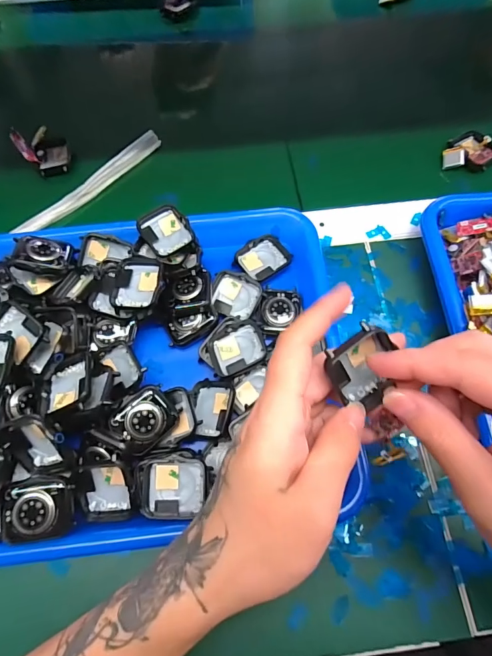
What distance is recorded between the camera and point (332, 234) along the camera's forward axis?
0.366m

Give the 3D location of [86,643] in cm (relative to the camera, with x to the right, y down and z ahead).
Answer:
(-7.3, 14.5, 18.0)

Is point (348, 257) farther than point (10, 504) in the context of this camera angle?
Yes

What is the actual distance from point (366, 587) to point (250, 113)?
1.897 metres

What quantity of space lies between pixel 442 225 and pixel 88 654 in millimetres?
381

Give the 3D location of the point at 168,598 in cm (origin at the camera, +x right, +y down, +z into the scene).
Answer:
(-3.4, 11.8, 17.2)

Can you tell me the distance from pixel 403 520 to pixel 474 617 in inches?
2.63

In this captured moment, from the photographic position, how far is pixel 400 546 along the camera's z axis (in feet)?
0.896

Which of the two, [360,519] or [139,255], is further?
[139,255]

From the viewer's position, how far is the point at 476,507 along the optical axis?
170mm

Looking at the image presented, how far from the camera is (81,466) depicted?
259 millimetres

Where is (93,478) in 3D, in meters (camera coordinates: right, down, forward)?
(-0.102, 0.100, 0.262)

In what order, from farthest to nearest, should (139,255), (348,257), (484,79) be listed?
1. (484,79)
2. (348,257)
3. (139,255)

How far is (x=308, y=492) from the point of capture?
0.171 meters

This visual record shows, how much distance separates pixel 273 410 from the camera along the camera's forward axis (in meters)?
0.177

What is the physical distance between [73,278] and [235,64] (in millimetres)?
1712

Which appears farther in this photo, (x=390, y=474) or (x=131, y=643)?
(x=390, y=474)

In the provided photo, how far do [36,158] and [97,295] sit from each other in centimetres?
19.7

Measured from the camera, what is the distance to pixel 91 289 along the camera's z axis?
0.968 feet

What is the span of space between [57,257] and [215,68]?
663mm

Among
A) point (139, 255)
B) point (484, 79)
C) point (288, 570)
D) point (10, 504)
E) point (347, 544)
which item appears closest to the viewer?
point (288, 570)

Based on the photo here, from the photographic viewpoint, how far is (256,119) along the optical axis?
1.785 meters

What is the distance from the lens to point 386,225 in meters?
0.372
